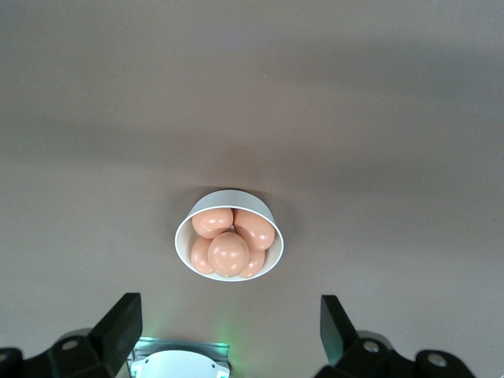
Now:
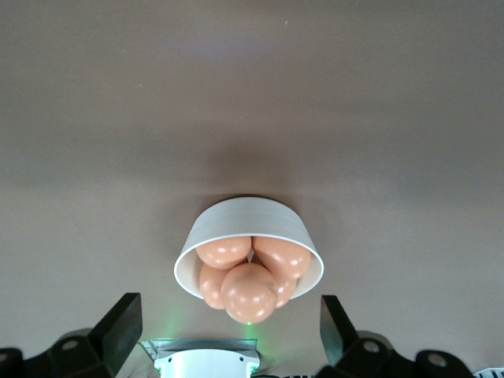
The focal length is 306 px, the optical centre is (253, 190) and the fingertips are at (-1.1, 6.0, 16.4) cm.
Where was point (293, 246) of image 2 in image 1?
[263, 222]
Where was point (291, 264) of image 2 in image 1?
[261, 238]
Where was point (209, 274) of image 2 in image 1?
[199, 245]
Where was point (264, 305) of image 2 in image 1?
[240, 261]
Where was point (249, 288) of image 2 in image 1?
[229, 245]
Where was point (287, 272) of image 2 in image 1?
[257, 243]
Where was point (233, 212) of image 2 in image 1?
[222, 196]
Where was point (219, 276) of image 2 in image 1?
[207, 244]
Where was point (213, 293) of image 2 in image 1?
[201, 262]
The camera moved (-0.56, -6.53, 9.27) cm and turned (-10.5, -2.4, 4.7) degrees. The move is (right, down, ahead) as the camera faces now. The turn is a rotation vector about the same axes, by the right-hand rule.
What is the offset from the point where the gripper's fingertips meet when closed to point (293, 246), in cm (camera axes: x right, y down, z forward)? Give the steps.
Same point in image 1: (263, 222)
Lens distortion: small
With the camera's turn undone = (263, 222) rotated by (10.5, 2.4, -4.7) degrees = (276, 164)
Parallax in y = 164 - 246 = -82 px
Pixels from centre = 164 - 190 = -26 px
Depth = (focal length * move down - pixels from centre * move ahead) / parallax = (306 * (-6.53) - (-26) * 9.27) / (-82) = (-1998.18 - (-241.02)) / (-82) = -1757.16 / (-82) = 21.4 cm
Right of the camera = (x - centre x) * depth / focal length = (293 - 253) * 21.4 / 306 = 2.8 cm
Down from the camera = (y - centre y) * depth / focal length = (246 - 190) * 21.4 / 306 = 3.9 cm
From the fingertips = (right, down, depth) - fingertips = (2.8, 3.9, 21.4) - (-1.1, 6.0, 16.4) = (3.9, -2.1, 5.0) cm
Between the fingers? no
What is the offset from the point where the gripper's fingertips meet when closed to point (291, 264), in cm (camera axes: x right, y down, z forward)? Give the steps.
Same point in image 1: (261, 238)
Lens distortion: small
With the camera's turn undone = (261, 238) rotated by (10.5, 2.4, -4.7) degrees = (275, 180)
Parallax in y = 180 - 264 = -84 px
Pixels from centre = 180 - 190 = -10 px
Depth = (focal length * move down - pixels from centre * move ahead) / parallax = (306 * (-6.53) - (-10) * 9.27) / (-84) = (-1998.18 - (-92.7)) / (-84) = -1905.48 / (-84) = 22.7 cm
Right of the camera = (x - centre x) * depth / focal length = (291 - 253) * 22.7 / 306 = 2.8 cm
Down from the camera = (y - centre y) * depth / focal length = (264 - 190) * 22.7 / 306 = 5.5 cm
From the fingertips = (right, down, depth) - fingertips = (2.8, 5.5, 22.7) - (-1.1, 6.0, 16.4) = (3.9, -0.5, 6.3) cm
Between the fingers? no
